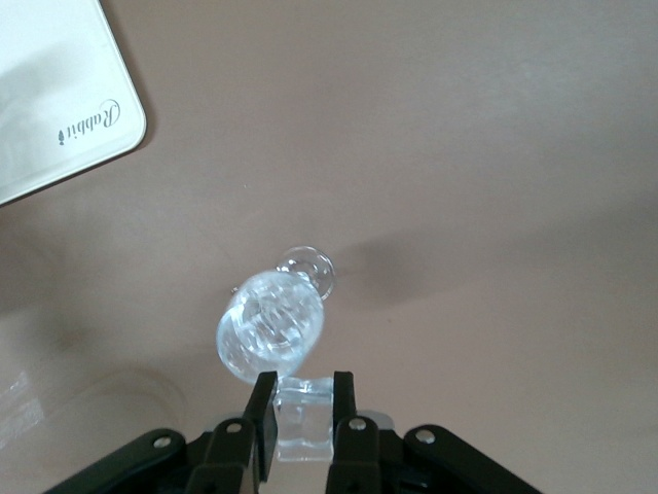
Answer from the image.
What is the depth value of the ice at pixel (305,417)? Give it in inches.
It's about 6.6 in away.

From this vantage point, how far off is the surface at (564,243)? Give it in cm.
Close to 43.1 cm.

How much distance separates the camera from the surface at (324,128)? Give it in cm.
About 43.6 cm from the camera.

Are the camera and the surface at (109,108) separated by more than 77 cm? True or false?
false

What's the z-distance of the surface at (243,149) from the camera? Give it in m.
0.448 m.

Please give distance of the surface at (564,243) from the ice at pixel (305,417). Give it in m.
It comes to 0.382 m.

